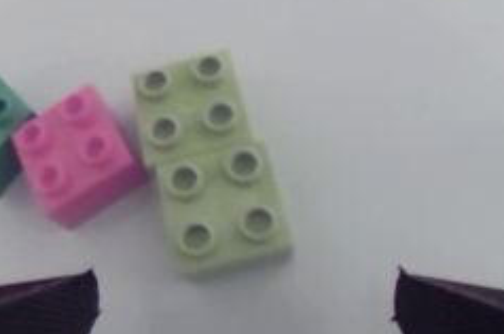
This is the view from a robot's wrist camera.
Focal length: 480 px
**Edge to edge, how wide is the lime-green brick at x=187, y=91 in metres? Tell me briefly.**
Looks like 0.030 metres.

